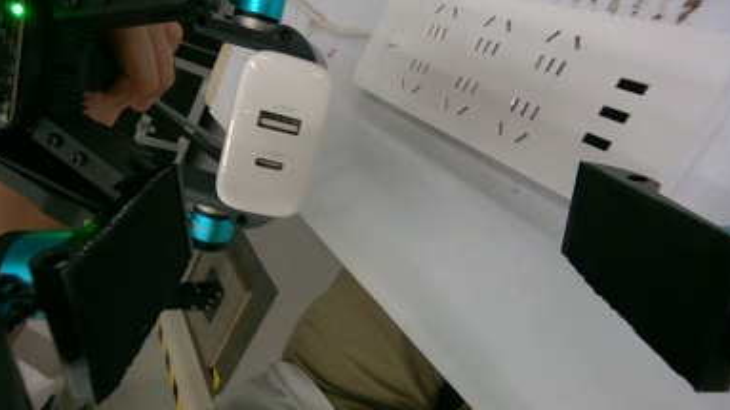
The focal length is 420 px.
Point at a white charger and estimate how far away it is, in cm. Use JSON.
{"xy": [283, 100], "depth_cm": 11.7}
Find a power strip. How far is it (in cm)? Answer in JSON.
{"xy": [561, 86], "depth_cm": 20.8}
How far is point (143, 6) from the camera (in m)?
0.131
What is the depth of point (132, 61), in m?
0.185
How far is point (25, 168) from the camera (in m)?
0.141
